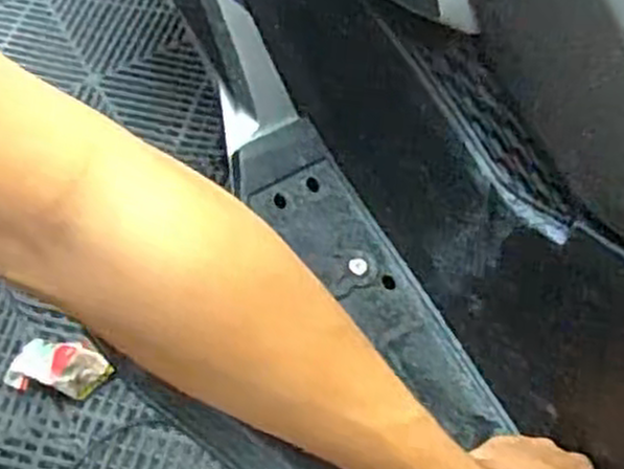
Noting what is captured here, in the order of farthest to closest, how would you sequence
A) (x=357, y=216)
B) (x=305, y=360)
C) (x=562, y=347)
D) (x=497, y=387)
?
(x=357, y=216)
(x=497, y=387)
(x=562, y=347)
(x=305, y=360)

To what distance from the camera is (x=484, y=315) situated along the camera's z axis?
0.49 m

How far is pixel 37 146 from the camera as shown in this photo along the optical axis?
250 mm

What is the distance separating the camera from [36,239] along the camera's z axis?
0.873 ft

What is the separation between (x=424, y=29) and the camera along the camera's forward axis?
437 mm

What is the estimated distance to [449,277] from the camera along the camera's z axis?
1.667 feet

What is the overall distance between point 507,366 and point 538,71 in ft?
0.60

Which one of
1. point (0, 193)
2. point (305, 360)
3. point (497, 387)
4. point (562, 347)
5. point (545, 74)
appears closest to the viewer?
point (0, 193)

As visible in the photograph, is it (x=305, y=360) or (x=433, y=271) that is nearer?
(x=305, y=360)

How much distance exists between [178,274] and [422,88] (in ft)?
0.77

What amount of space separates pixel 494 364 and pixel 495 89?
0.564 feet

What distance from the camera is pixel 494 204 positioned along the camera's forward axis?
0.45m

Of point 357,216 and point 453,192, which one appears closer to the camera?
point 453,192

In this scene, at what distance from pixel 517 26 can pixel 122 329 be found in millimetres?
233

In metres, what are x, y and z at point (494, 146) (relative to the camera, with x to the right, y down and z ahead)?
(0.097, -0.047, 0.440)

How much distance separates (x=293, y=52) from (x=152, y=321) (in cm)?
29.3

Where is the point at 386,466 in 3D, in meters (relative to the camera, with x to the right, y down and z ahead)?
(0.032, 0.099, 0.355)

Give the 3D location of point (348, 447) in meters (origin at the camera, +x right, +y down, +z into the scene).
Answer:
(0.016, 0.091, 0.351)

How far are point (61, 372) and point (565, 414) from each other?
49.9 cm

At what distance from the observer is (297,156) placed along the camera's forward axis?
0.57 metres

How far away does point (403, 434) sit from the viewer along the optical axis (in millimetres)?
346

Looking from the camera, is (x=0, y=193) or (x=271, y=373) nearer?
(x=0, y=193)

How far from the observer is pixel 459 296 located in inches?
19.90
